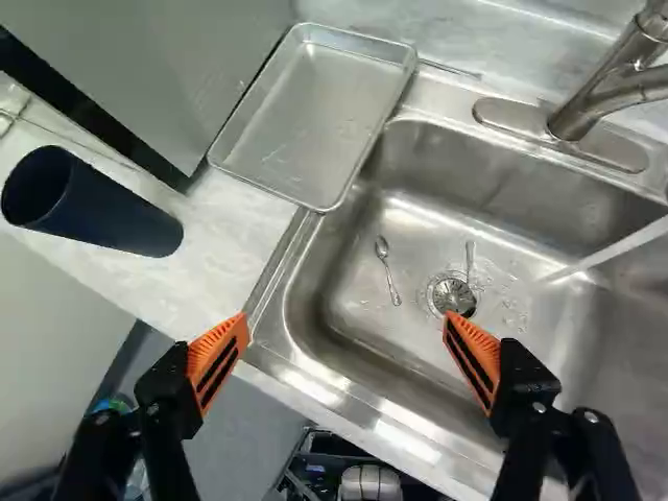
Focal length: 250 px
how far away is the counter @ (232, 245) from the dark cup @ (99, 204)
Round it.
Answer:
About 16 centimetres
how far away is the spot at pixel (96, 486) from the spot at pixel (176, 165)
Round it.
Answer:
About 38 centimetres
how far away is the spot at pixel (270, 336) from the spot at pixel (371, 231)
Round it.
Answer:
About 33 centimetres
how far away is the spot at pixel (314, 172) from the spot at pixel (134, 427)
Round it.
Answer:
About 36 centimetres
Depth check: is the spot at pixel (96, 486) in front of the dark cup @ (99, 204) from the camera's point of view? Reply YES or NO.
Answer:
YES
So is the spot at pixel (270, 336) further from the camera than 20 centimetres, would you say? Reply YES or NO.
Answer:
YES
